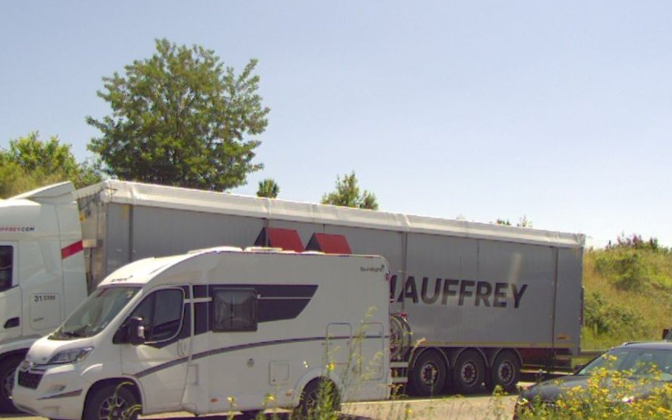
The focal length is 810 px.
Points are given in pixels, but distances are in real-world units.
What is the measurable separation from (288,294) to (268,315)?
0.51 metres

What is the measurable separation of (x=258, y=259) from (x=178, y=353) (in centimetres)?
188

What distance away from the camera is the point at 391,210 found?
60.4 feet

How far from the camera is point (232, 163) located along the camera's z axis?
125 ft

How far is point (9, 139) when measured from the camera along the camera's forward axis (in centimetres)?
3807

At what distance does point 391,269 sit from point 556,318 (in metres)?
9.82

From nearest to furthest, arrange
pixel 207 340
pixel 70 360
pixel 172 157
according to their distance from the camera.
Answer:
pixel 70 360 → pixel 207 340 → pixel 172 157

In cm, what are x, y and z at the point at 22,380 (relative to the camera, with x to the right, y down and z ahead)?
(-447, 231, 1087)

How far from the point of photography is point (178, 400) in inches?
433

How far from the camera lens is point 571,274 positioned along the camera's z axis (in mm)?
22365

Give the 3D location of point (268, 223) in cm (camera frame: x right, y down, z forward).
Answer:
(-138, 27, 1629)

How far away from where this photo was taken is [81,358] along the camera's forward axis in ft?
33.4

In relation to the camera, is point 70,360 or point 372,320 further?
point 372,320

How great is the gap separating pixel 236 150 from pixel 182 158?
129 inches

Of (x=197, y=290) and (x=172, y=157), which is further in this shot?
(x=172, y=157)

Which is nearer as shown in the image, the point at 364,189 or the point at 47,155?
the point at 47,155

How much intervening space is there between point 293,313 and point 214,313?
142 cm

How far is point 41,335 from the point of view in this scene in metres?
11.0

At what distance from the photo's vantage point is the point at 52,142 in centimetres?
3954

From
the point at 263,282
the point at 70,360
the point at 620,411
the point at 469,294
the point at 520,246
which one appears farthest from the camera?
the point at 520,246

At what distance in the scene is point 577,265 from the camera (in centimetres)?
2262

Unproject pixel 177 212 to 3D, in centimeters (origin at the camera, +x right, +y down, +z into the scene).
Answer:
(-298, 2, 1499)

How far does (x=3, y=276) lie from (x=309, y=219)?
644 cm
